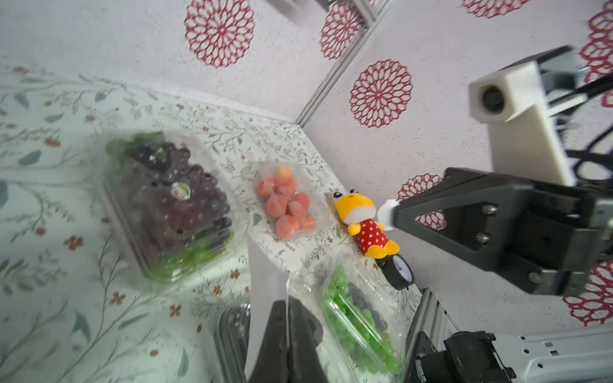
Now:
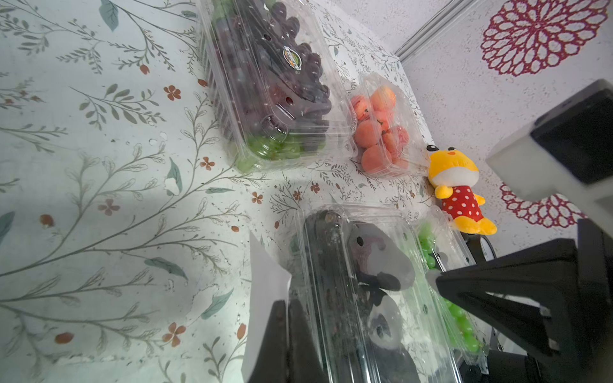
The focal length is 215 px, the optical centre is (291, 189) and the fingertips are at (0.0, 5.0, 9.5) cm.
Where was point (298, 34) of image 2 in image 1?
[191, 158]
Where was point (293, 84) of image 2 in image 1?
[188, 206]
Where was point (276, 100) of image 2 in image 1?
[175, 226]
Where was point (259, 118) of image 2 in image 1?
[160, 247]
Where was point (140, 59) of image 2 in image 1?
[35, 223]
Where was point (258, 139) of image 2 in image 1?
[163, 263]
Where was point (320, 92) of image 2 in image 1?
[215, 201]
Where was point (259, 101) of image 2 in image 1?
[159, 232]
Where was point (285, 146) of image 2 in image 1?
[194, 253]
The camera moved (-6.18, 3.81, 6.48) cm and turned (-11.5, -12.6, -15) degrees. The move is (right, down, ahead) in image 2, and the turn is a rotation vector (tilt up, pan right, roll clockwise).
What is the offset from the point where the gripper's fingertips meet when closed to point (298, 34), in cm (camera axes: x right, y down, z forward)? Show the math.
In image 1: (191, 158)
Lens distortion: small, but non-square pixels can throw off triangulation
Depth ≈ 23.4 cm
Right of the camera ≈ 0.8 cm
Down from the camera ≈ -15.8 cm
Offset = (right, down, depth) − fingertips = (0.8, -15.8, 23.4) − (0.0, 5.0, 9.5) = (0.8, -20.8, 13.9) cm
Would the fingertips close on that exact spot? no
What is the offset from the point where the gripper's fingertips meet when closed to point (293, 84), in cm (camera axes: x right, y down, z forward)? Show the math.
In image 1: (188, 206)
Lens distortion: small, but non-square pixels can throw off triangulation
Depth ≈ 19.8 cm
Right of the camera ≈ 0.1 cm
Down from the camera ≈ -9.1 cm
Offset = (right, down, depth) − fingertips = (0.1, -9.1, 19.8) − (0.0, 5.0, 9.5) = (0.1, -14.1, 10.3) cm
Would the fingertips close on that exact spot? no
